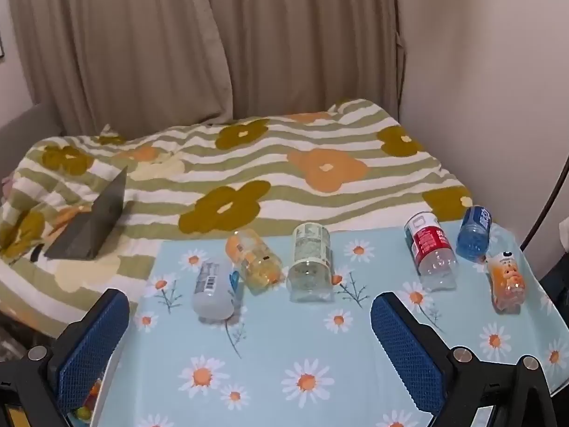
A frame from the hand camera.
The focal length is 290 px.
If a person carried the dark open laptop to the light blue daisy cloth near <300, 391>, would they be moving it farther from the camera or closer to the camera?

closer

For a robot that picked up the dark open laptop, which way would it carry it to reach the blue cup near <474, 235>, left or right in the frame?

right

Is the white cup near <214, 292> less than 0.08 metres wide from edge to edge?

yes

